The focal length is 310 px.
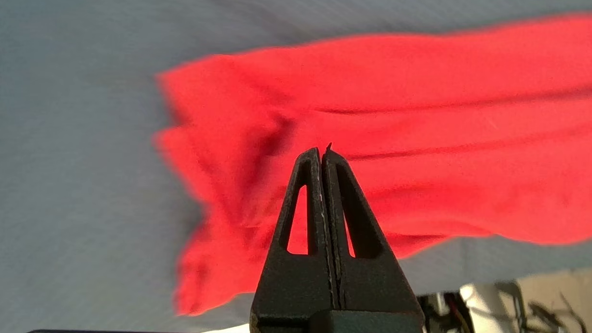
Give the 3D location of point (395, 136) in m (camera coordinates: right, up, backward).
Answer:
(0.067, 0.020, -0.211)

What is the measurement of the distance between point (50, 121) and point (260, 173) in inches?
5.17

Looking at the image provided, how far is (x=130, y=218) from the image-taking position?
0.199 metres

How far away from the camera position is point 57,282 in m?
0.201

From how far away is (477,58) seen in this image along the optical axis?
0.218 metres

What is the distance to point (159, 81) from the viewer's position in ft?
0.644

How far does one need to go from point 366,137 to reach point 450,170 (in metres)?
0.067

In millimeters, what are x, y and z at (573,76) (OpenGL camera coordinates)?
(208, 68, -235)

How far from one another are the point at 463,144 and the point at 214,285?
19.8 centimetres

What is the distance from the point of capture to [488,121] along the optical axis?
0.727 ft

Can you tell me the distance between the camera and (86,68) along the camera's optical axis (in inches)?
7.44

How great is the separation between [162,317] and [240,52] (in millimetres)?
195

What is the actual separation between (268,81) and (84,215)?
14.6 centimetres

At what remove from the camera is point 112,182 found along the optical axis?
0.194 meters

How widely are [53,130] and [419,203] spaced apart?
0.240 m

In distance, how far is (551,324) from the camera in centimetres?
43.9

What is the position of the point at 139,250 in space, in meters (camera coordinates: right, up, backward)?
(-0.103, -0.055, -0.204)

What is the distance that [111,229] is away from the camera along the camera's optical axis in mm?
199

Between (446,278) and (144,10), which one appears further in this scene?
(446,278)
